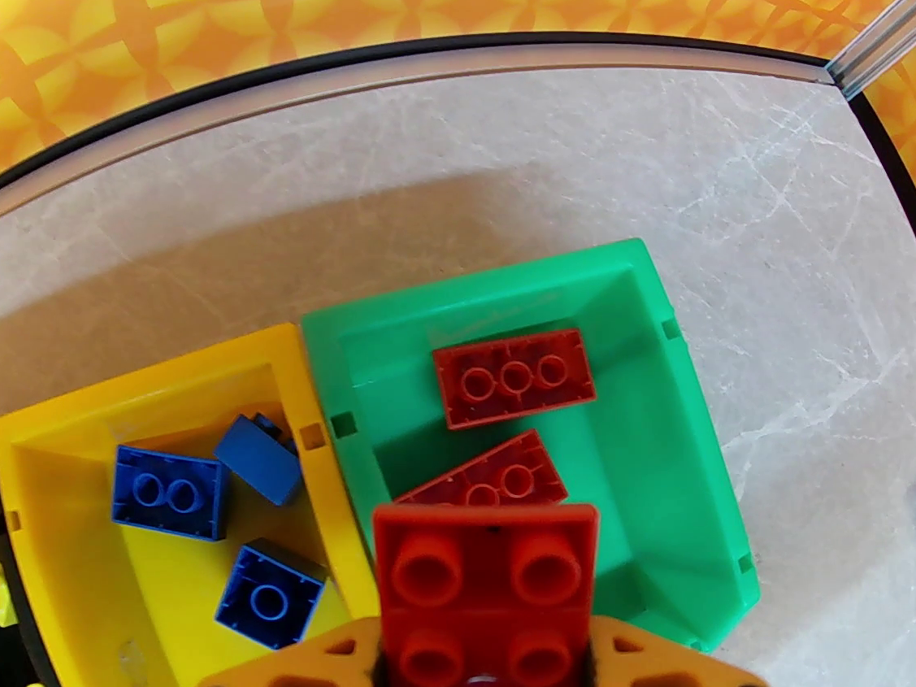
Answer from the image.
1. In the image, should the red lego at (499,380) move up or down to reach the yellow container at (123,602)?
down
2. in this photo, which way does the green container at (636,452) have to slide to end up at the yellow container at (123,602): right or left?
left
3. left or right: which way should the blue brick at (167,493) move to be centred horizontally in the shot?
right
